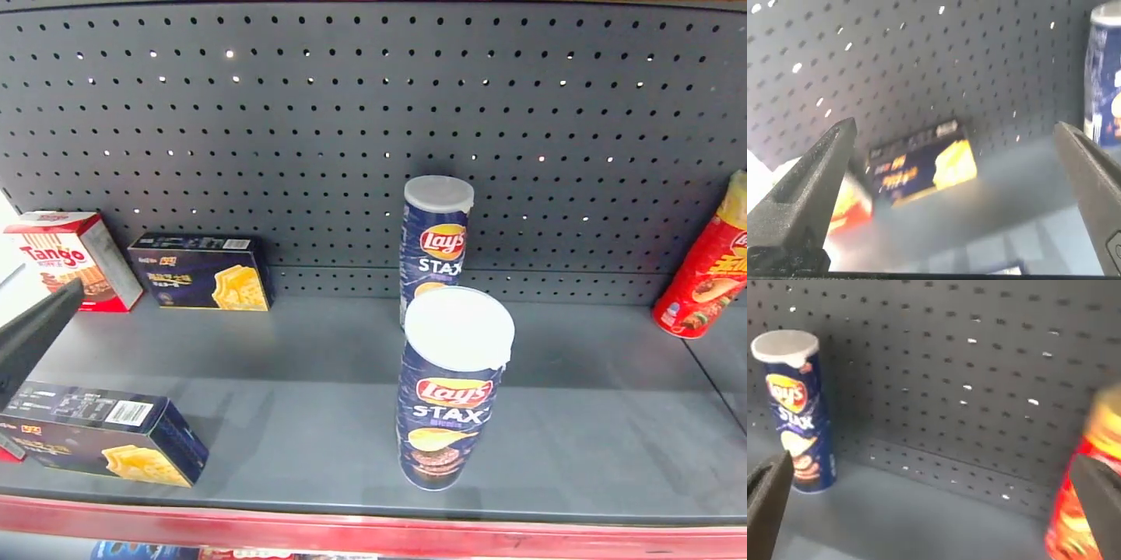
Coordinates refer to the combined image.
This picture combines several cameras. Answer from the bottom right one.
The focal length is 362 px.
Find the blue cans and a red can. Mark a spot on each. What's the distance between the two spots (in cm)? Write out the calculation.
Blue cans: at (796, 408), depth: about 41.6 cm
Red can: at (1073, 526), depth: about 39.3 cm
Offset in the image plane: about 33.7 cm
Depth offset = 41.6 - 39.3 = 2.3 cm
Distance = sqrt(offset in the image plane^2 + depth offset^2) = sqrt(33.7^2 + 2.3^2) = 33.8 cm
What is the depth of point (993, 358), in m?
0.38
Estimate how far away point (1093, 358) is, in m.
0.34
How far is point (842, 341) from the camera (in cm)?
44.5
